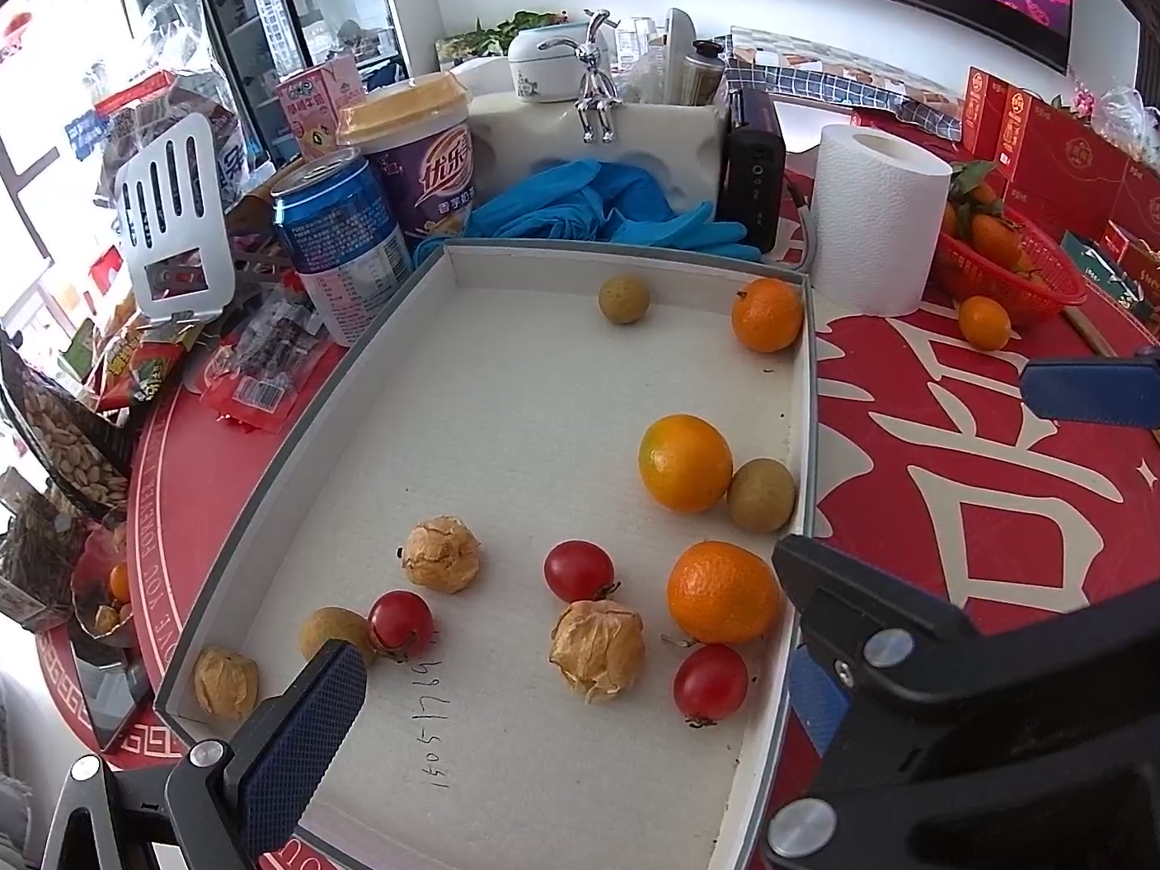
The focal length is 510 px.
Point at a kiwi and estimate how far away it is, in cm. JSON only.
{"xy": [760, 496], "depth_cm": 17.4}
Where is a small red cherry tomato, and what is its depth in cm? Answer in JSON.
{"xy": [710, 690], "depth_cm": 14.1}
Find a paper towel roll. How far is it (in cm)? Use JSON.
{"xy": [879, 187], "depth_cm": 19.2}
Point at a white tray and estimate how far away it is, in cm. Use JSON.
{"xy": [595, 835], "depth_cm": 13.6}
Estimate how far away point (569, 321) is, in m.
0.267
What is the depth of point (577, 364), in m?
0.248
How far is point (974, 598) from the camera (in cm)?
16.2
